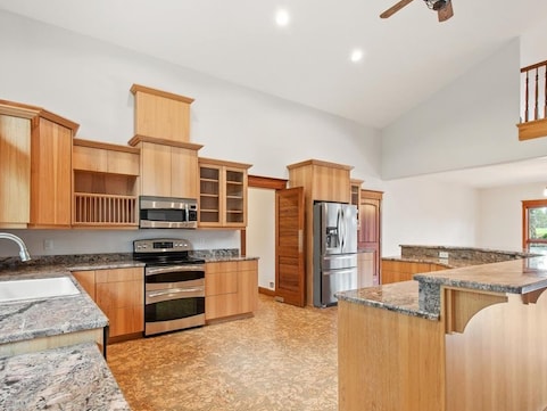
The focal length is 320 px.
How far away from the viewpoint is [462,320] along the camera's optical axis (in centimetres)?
140

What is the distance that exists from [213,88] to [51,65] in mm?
1996

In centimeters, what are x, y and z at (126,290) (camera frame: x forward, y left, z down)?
(350, 159, 92)

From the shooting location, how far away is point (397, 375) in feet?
5.20

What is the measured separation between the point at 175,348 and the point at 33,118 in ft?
8.47

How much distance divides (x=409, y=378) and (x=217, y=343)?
8.00 ft

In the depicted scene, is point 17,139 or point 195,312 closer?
point 17,139

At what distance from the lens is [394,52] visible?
4.96 meters

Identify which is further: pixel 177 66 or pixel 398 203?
pixel 398 203

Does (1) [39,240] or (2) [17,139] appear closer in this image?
(2) [17,139]

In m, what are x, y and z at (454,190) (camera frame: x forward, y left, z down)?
(8.77, -4.89, -0.40)

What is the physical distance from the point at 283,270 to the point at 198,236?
1.66 metres

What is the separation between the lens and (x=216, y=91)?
4860 mm

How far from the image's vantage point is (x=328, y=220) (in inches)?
206

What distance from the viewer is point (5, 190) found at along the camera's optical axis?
2729mm

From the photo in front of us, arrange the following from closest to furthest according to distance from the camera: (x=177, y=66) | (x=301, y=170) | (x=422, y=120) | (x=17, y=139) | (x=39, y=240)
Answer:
(x=17, y=139) → (x=39, y=240) → (x=177, y=66) → (x=301, y=170) → (x=422, y=120)

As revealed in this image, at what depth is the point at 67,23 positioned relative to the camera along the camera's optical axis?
12.1ft

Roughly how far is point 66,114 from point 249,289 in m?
3.10

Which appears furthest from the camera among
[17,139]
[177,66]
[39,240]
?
[177,66]

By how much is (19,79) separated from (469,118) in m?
6.57

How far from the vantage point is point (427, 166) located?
634cm

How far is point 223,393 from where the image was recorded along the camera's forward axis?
8.11 feet

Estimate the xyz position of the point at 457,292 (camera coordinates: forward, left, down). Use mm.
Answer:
(1424, -809, 380)
